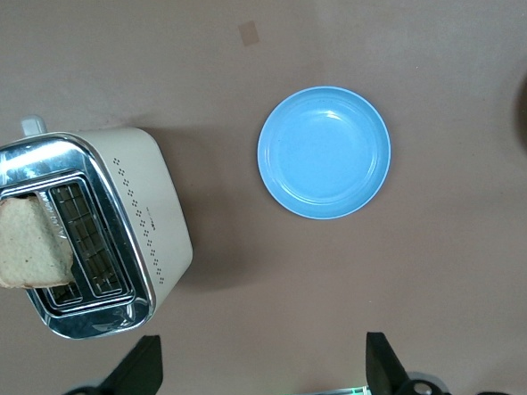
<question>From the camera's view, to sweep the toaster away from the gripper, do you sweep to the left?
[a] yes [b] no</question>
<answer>a</answer>
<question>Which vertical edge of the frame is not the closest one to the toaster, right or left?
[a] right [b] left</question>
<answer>a</answer>
